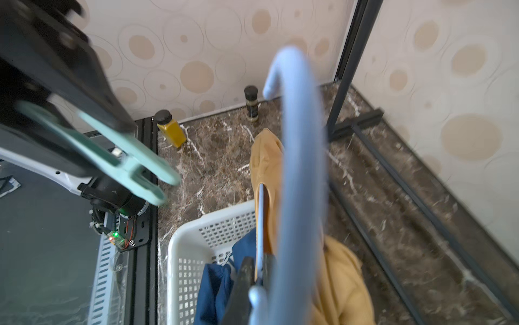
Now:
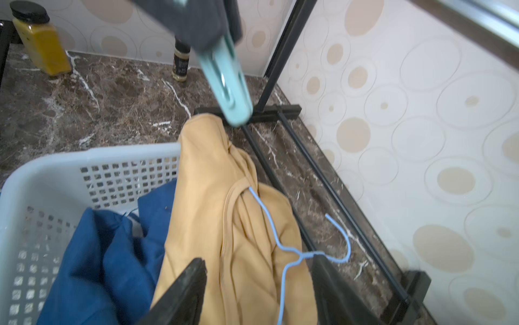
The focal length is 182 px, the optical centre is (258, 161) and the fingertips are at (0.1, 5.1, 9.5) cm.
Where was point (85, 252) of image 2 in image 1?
[206, 301]
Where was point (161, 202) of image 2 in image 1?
[245, 250]
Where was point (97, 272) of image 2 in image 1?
[213, 314]
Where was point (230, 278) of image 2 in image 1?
out of view
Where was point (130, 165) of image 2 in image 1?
[225, 222]
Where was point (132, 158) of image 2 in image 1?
[226, 217]
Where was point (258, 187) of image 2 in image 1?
[324, 244]
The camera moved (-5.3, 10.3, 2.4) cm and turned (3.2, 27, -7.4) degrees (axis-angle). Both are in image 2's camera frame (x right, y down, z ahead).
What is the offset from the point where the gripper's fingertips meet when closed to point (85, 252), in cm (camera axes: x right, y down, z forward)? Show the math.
Match in image 1: (206, 301)
Lens distortion: small, but non-square pixels can throw off triangulation
Depth ≈ 14.8 cm
Right of the camera ≈ -14.2 cm
Down from the camera ≈ 7.0 cm
From the fingertips = (right, down, depth) - fingertips = (-14.2, 7.0, 14.8) - (0.1, 5.1, 9.5) = (-14.3, 1.9, 5.3) cm
Would the fingertips close on that exact spot? no
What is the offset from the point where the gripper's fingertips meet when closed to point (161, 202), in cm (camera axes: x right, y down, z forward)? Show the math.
Match in image 1: (245, 250)
Lens distortion: small, but non-square pixels can throw off triangulation
Depth ≈ 22.4 cm
Right of the camera ≈ -12.1 cm
Down from the camera ≈ 4.8 cm
From the fingertips = (right, down, depth) - fingertips = (-12.1, 4.8, 22.4) - (0.1, 5.1, 9.5) = (-12.2, -0.3, 12.9) cm
Would the fingertips close on that exact spot? no
